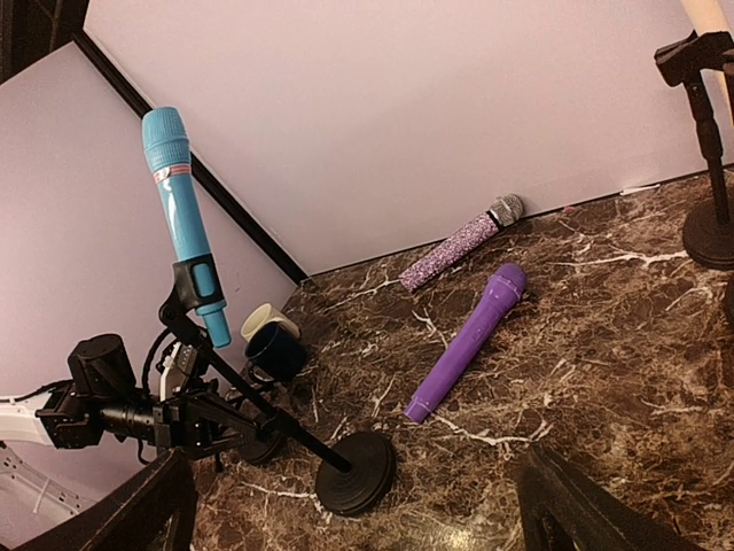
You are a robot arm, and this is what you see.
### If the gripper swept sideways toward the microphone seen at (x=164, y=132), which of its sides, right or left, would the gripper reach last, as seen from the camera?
left

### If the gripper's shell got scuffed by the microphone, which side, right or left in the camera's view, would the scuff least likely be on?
right

